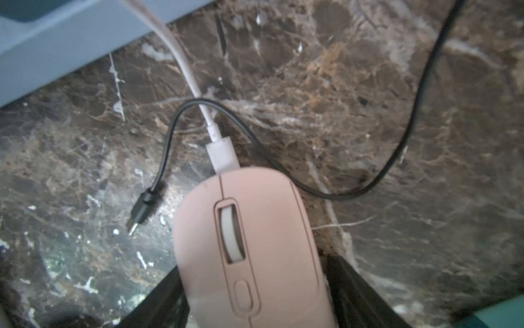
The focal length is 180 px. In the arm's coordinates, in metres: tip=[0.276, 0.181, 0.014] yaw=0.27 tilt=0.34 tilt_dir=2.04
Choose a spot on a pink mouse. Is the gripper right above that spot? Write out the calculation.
Pink mouse: pixel (249, 250)
Where the gripper would land: (262, 267)
Offset right in the picture: about -0.004 m
Offset up in the picture: about 0.024 m
Picture right, in the arm's axes = (cos(yaw), sin(yaw)) = (cos(0.27), sin(0.27)) = (0.964, 0.267)
Picture up, in the arm's axes = (-sin(yaw), cos(yaw)) = (-0.267, 0.964)
Move = offset right * picture right + offset up * picture up = -0.004 * (0.964, 0.267) + 0.024 * (-0.267, 0.964) = (-0.010, 0.022) m
Goal = tip + move = (0.276, 0.181) + (-0.010, 0.022) = (0.266, 0.203) m
Distance to move = sqrt((-0.010)^2 + 0.022^2) = 0.024 m
Lined up (within 0.02 m)? 0.024 >= 0.02, so no
